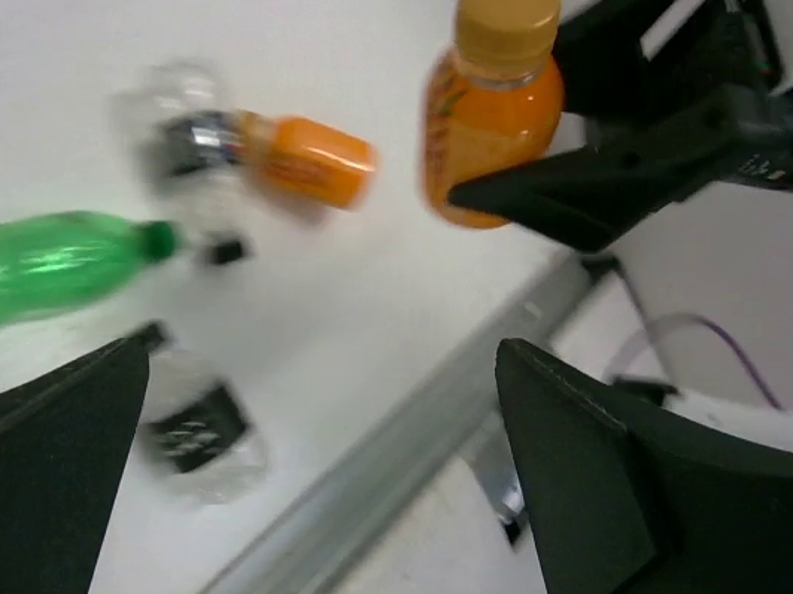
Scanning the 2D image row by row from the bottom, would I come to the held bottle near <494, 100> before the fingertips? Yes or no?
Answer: no
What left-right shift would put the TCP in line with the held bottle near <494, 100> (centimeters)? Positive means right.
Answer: 6.7
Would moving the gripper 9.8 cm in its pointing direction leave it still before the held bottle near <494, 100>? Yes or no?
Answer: yes
